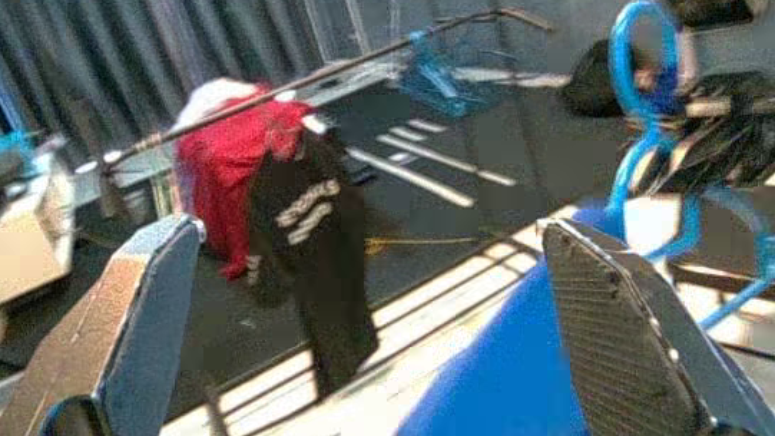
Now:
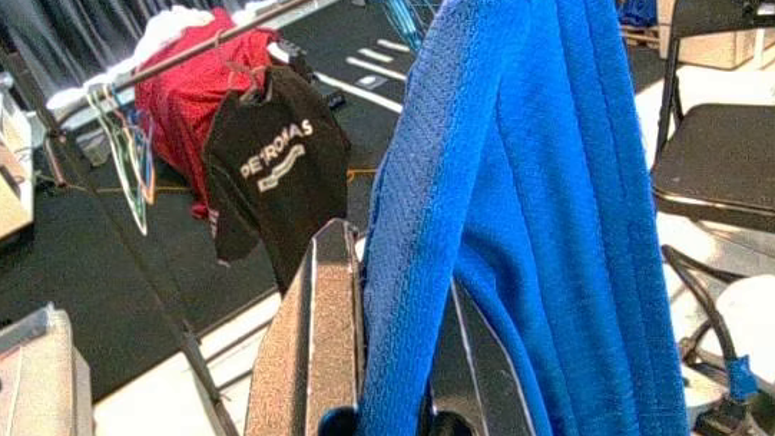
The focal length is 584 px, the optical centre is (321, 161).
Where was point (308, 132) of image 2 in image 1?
[333, 193]
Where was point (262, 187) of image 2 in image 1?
[292, 240]
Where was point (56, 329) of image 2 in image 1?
hidden
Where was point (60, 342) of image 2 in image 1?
hidden
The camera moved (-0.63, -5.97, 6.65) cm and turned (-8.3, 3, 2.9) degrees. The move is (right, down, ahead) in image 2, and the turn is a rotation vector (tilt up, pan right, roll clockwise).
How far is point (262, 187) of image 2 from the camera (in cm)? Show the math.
Same point in image 1: (292, 240)
Lens distortion: small
With the camera's turn undone = (292, 240) rotated by (8.3, -3, -2.9) degrees = (263, 157)
Disparity in y = 157 - 187 = -30 px
Pixels from centre = 157 - 161 = -4 px
Depth = (focal length · move down - pixels from centre · move ahead) / disparity = (584 · (-5.97) - (-4) · 6.65) / (-30) = (-3486.48 - (-26.6)) / (-30) = -3459.88 / (-30) = 115.3 cm
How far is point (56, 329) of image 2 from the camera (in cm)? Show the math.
Same point in image 1: hidden, so can't triangulate
Depth ≈ 123.1 cm
